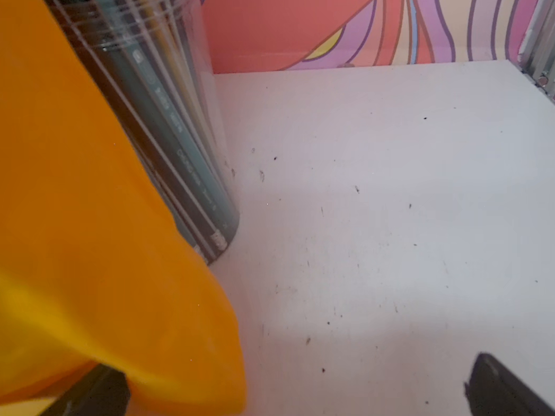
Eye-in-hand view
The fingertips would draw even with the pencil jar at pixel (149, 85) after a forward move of 9 cm.
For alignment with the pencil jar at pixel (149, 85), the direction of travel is left.
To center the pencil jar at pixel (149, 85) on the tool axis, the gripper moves 7 cm to the left and 5 cm up.
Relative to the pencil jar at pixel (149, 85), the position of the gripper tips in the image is lower.
